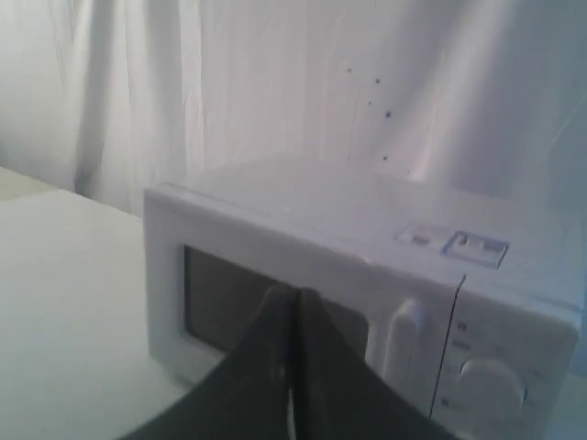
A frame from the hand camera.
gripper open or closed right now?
Looks closed
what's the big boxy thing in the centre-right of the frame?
It looks like a white microwave, possibly a toy one, with a dark window in its door.
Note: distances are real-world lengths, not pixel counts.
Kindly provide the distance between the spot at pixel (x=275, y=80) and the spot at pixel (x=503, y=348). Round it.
65 cm
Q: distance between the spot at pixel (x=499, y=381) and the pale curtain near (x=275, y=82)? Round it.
~65 cm
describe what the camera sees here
A white microwave-like box with a dark window and a round knob sits on a pale surface in front of a whitish drape, with the dark, blurry gripper at the bottom centre.
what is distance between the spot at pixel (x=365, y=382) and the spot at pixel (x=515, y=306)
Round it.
Around 27 cm.
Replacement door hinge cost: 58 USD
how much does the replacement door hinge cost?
The replacement door hinge costs 58 USD.
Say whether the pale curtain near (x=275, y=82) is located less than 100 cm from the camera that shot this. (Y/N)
Y
